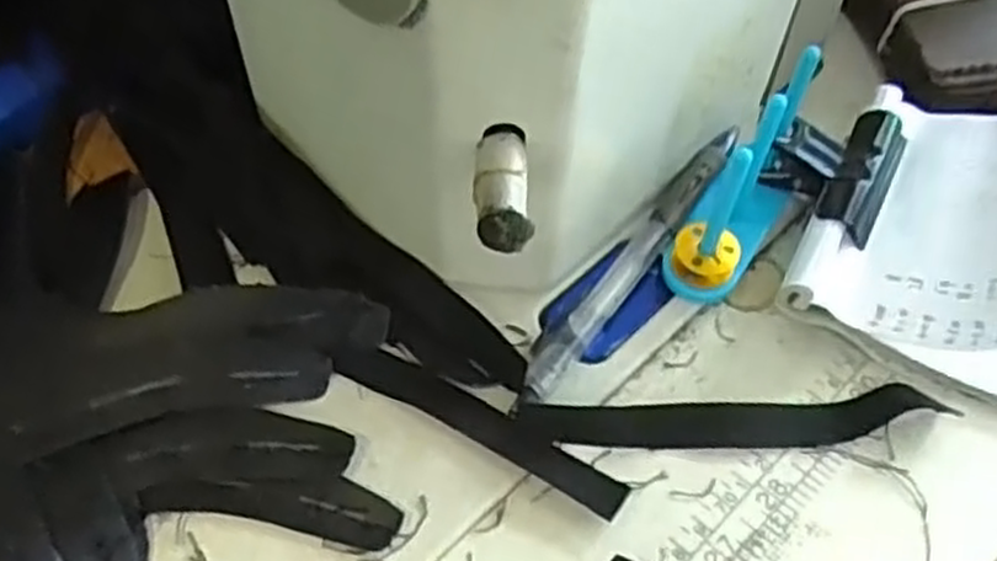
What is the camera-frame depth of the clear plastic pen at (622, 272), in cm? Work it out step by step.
Opposite edges: (733, 127), (518, 402)
Actual span across the line of sight ≈ 12.1 cm
Span in pixels = √((733 − 518)² + (402 − 127)²) = 349 px
Focal length ≈ 930 px
Depth = focal length × actual span / span in pixels = 930 × 12.1 / 349 = 32.2 cm
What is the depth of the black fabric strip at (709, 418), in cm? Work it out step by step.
Opposite edges: (536, 433), (953, 410)
Actual span across the line of sight ≈ 13.0 cm
Span in pixels = √((953 − 536)² + (433 − 410)²) = 418 px
Depth = focal length × actual span / span in pixels = 930 × 13.0 / 418 = 28.9 cm
